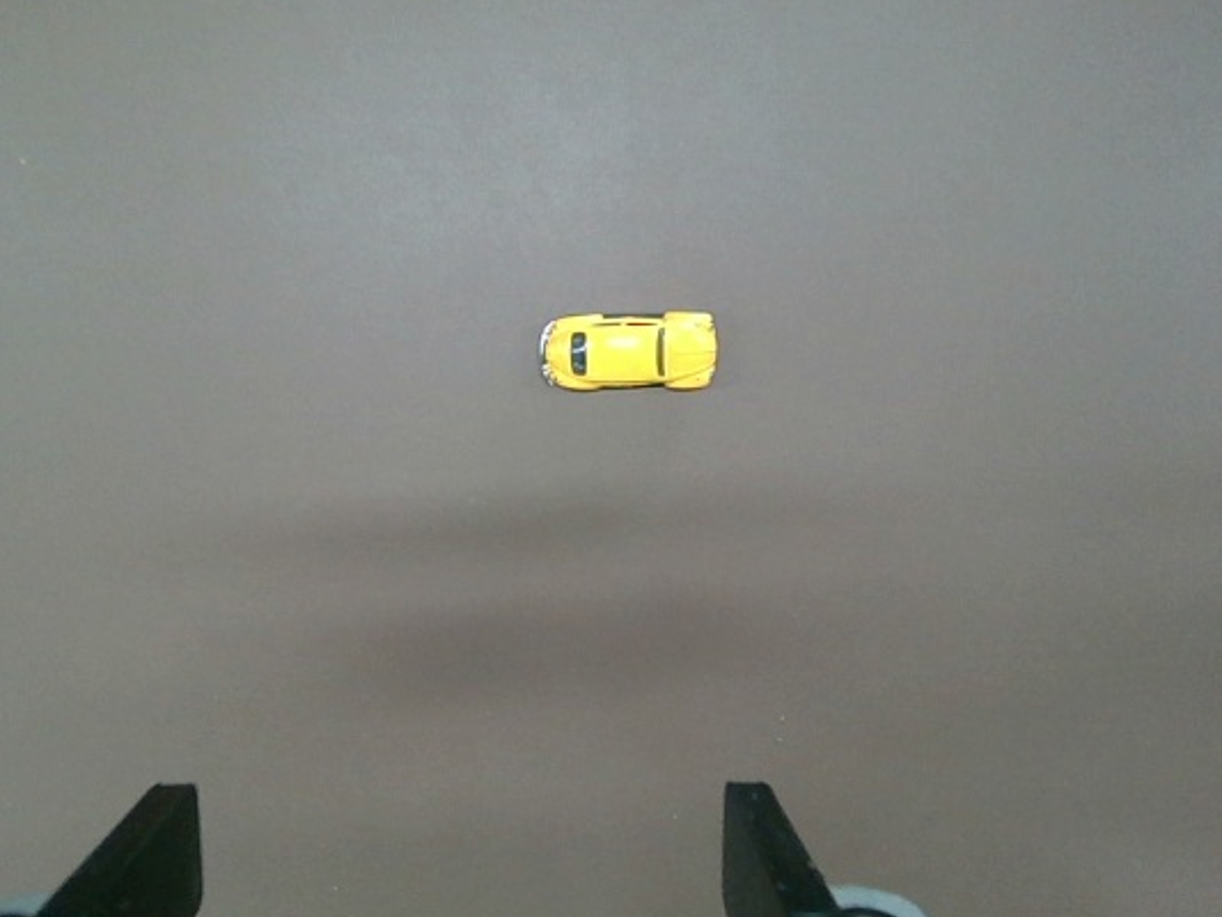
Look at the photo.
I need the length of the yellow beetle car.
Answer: 4 inches
